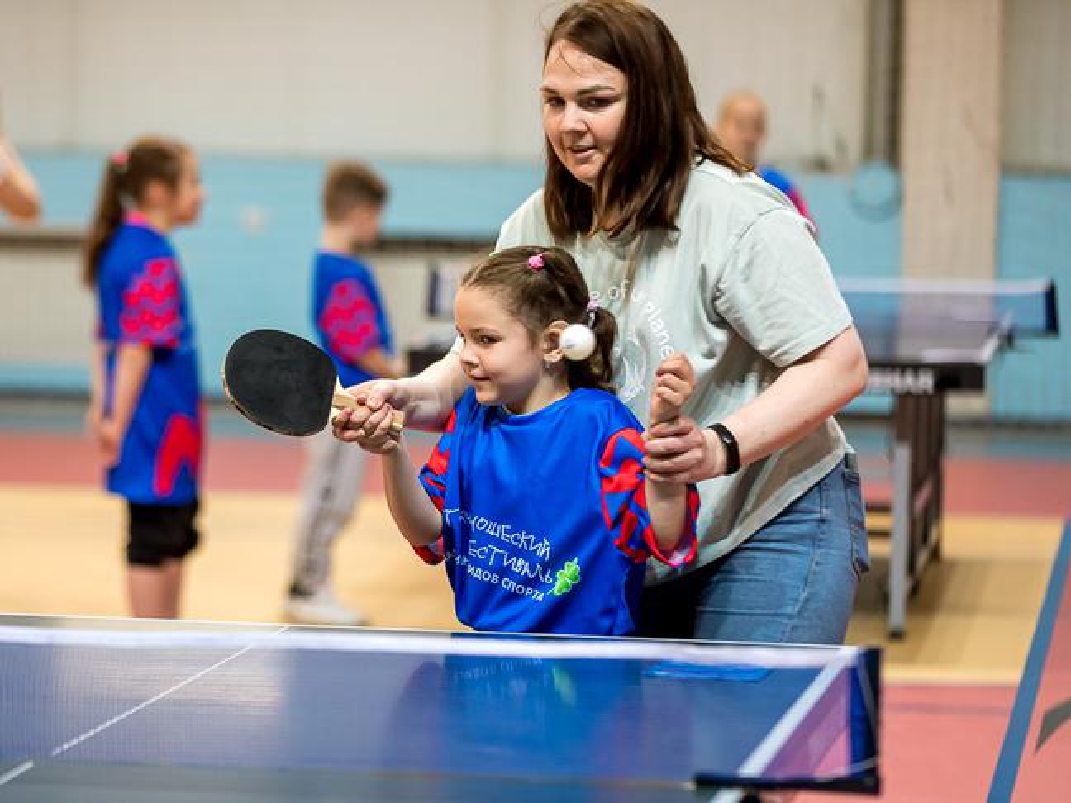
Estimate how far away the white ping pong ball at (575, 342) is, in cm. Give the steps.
Edge pixels: (558, 342), (596, 342)
True span ~ 5.1 cm
Span in pixels = 596 - 558 = 38 px
Focal length ~ 2910 px
Depth = focal length * true span / span in pixels = 2910 * 5.1 / 38 = 390.6 cm
